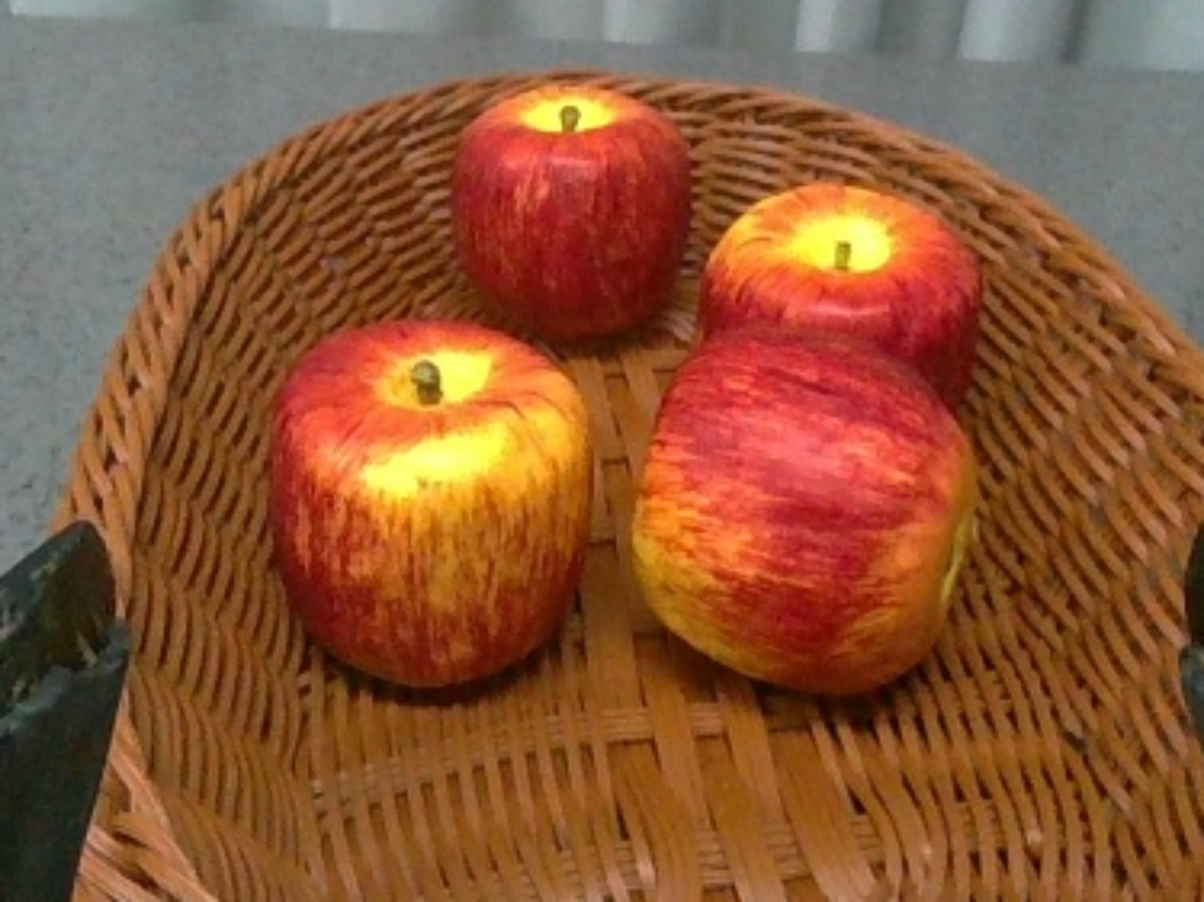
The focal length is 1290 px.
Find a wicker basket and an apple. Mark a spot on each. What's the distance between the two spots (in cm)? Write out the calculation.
Wicker basket: pixel (618, 832), depth ≈ 23.8 cm
Apple: pixel (431, 444), depth ≈ 23.9 cm
Difference across the image ≈ 8.0 cm
Depth difference = 23.9 - 23.8 = 0.1 cm
Distance = sqrt(difference across the image^2 + depth difference^2) = sqrt(8.0^2 + 0.1^2) = 8.0 cm
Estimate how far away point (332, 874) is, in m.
0.23
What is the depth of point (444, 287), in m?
0.40
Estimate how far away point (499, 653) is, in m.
0.25
